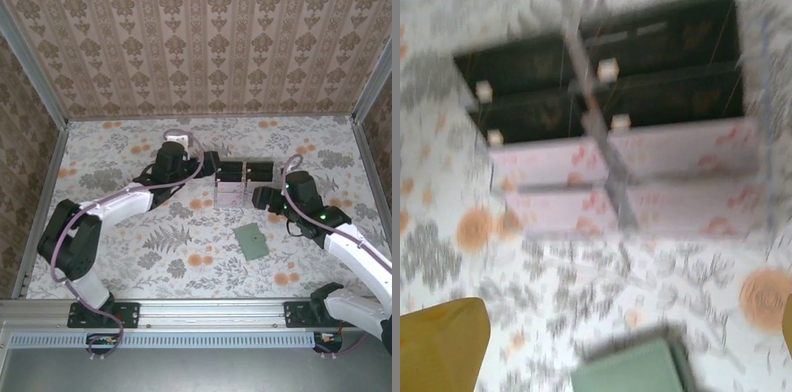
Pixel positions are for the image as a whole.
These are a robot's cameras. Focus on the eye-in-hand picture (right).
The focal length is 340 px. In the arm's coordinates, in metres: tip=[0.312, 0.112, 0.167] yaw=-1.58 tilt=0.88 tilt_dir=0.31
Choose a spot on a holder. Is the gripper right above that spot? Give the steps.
Holder: pixel (616, 159)
Where the gripper would land: (717, 313)
Gap right in the image ≈ -0.047 m
Gap up in the image ≈ 0.096 m
Image right, in the arm's axes = (cos(yaw), sin(yaw)) = (cos(-1.58), sin(-1.58)) = (-0.009, -1.000)
Image up, in the arm's axes = (-sin(yaw), cos(yaw)) = (1.000, -0.009)
Move = gap right × image right + gap up × image up = -0.047 × (-0.009, -1.000) + 0.096 × (1.000, -0.009) = (0.096, 0.046) m
Target = tip + move = (0.312, 0.112) + (0.096, 0.046) = (0.408, 0.158) m
Length of the move = √(0.096² + 0.046²) = 0.106 m
Lined up (within 0.02 m)? 0.106 ≥ 0.02, so no
